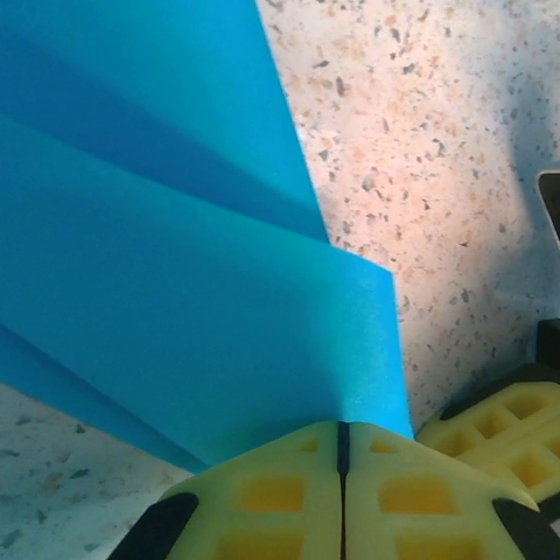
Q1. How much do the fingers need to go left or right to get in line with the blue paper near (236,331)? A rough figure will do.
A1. Best guess: 0.02 meters left.

